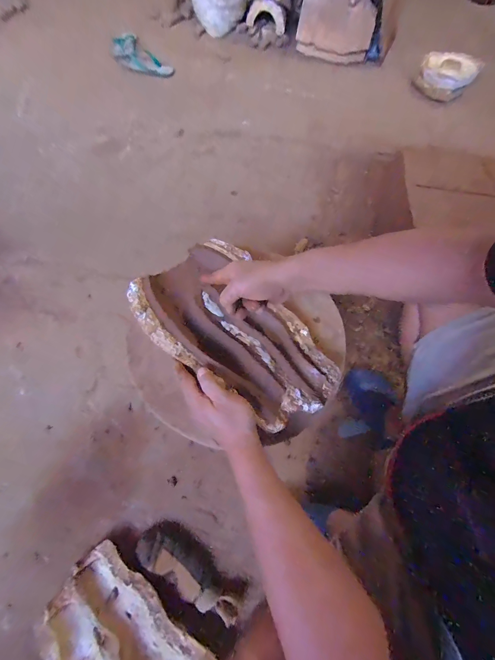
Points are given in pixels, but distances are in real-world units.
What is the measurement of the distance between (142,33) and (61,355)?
62.51 inches

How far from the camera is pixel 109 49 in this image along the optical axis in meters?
1.346

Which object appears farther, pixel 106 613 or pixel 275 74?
pixel 275 74

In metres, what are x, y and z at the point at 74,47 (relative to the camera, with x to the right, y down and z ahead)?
(-0.811, -1.323, 1.300)

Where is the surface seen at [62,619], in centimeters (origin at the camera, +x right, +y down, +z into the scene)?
(-33.7, 52.9, 50.7)

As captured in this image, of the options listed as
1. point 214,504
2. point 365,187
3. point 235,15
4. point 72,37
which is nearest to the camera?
point 214,504

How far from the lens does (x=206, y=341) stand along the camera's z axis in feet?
1.458

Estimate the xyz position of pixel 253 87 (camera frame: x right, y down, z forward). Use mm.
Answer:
(32, -1255, 1432)

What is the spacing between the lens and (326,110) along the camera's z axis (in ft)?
4.691

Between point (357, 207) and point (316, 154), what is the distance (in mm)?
334

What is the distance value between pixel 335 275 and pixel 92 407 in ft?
2.148

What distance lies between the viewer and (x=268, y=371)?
425 millimetres

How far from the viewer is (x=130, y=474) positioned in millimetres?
639

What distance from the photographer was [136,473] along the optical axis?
25.18 inches

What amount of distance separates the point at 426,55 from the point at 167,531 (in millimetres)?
2356

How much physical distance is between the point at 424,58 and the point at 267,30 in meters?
0.865

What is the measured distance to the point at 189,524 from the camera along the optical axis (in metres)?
0.605

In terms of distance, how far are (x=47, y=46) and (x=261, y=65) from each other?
3.248ft

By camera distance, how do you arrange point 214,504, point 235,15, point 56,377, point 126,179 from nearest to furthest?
point 214,504
point 56,377
point 126,179
point 235,15

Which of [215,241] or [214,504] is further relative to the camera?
[214,504]

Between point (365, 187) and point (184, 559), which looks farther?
point (365, 187)

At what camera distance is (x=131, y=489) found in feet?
2.052

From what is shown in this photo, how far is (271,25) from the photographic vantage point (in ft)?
5.074
